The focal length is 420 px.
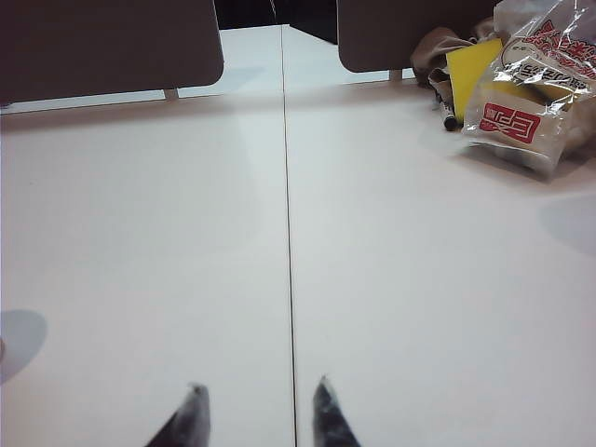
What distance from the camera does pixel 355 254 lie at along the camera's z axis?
35.0 cm

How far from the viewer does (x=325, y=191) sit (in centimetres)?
44.4

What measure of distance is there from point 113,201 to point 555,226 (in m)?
0.432

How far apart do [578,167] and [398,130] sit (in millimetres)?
213

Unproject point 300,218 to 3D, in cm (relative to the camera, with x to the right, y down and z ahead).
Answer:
(-0.3, -0.4, 40.3)

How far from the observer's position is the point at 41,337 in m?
0.298

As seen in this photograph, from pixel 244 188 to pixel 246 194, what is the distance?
0.013m

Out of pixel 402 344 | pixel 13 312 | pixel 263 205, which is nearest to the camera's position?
pixel 402 344

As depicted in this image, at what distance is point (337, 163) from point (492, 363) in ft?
0.979

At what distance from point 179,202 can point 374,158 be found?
229 mm

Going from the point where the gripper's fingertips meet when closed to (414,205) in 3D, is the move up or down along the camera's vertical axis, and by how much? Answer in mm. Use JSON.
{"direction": "up", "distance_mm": 53}

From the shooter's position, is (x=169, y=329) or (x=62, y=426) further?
(x=169, y=329)

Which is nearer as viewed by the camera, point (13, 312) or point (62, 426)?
point (62, 426)

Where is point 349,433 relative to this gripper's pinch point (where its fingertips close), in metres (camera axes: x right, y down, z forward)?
(0.033, 0.073, 0.127)

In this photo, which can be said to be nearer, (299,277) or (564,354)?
(564,354)

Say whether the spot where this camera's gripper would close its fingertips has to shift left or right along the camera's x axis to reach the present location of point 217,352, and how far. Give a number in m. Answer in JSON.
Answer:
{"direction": "left", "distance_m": 0.047}

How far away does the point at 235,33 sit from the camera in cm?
131.2

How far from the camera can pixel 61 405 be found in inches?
9.85

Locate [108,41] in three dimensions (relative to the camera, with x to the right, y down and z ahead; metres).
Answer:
(-0.319, -0.296, 0.698)

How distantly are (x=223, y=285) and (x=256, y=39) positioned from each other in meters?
1.034

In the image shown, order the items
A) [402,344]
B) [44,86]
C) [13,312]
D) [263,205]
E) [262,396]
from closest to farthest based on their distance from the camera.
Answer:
[262,396]
[402,344]
[13,312]
[263,205]
[44,86]

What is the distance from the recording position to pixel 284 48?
1.068 metres

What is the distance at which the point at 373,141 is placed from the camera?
1.793 feet

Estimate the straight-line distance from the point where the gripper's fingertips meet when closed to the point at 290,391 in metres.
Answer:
0.163

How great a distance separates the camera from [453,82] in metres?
0.566

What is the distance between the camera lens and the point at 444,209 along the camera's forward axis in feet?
1.311

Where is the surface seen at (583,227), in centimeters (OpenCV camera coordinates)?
(23.6, 0.5, 35.8)
